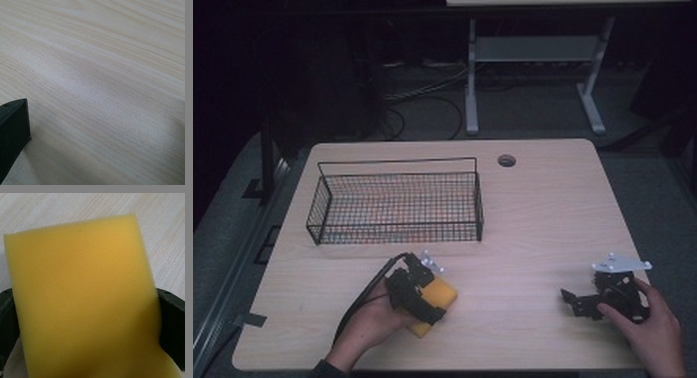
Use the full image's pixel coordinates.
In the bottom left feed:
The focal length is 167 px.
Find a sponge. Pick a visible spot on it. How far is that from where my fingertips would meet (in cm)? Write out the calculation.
Where the fingertips would meet: at (84, 294), depth ≈ 11.2 cm
Sponge: at (79, 289), depth ≈ 7.6 cm
Ahead = object depth - fingertip depth = 7.6 - 11.2 = -3.6 cm
Right of the fingertips ≈ -0.6 cm
Down from the fingertips ≈ -0.5 cm
Straight-line distance = √(ahead² + right² + down²) = √((-3.6)² + (-0.6)² + (-0.5)²) = 3.7 cm
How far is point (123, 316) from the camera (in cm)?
7.8
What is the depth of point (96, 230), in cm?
8.0
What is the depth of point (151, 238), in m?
0.119
